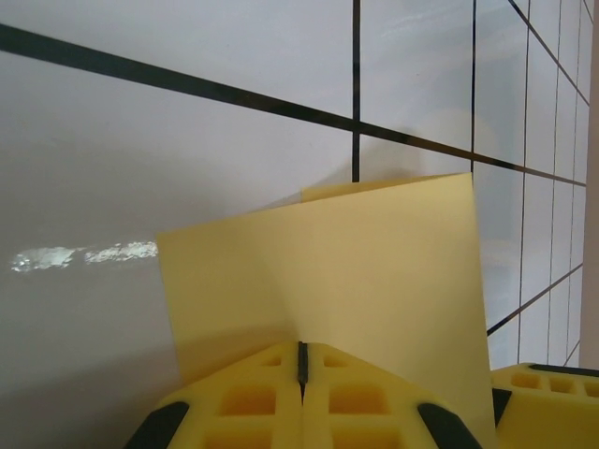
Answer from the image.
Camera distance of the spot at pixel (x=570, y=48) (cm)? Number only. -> 36.1
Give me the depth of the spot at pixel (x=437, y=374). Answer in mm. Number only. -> 120
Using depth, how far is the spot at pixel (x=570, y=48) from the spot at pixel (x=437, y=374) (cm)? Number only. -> 39.8
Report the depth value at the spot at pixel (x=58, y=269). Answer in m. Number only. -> 0.061
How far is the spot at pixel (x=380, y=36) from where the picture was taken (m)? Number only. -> 0.125
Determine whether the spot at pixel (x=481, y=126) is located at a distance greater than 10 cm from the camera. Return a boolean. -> True
